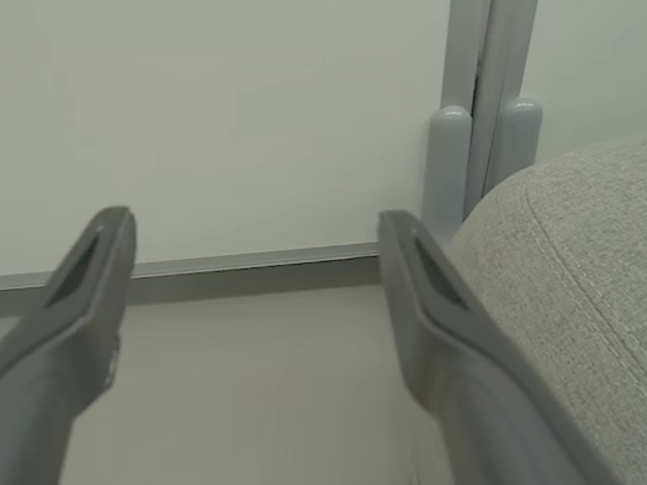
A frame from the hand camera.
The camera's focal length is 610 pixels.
Based on this photo, what's the distance between the spot at pixel (158,432) and the spot at pixel (29,382)? Report lengths in mm.
551 mm.
Depth to the spot at pixel (29,382), please. Report lengths in mm.
74 mm.
How far off is the spot at pixel (336,218) from whoever took this picture? Report lengths in mm.
661 mm.
closest to cam between the spot at pixel (288,24) and the spot at pixel (504,101)?
The spot at pixel (288,24).
Find the distance between the spot at pixel (123,107) and the spot at pixel (355,51). Report lengths in mm.
220 mm.
Work out how far the spot at pixel (158,432) is from the camera's viewpoint. Report lengths in mm.
587 mm.
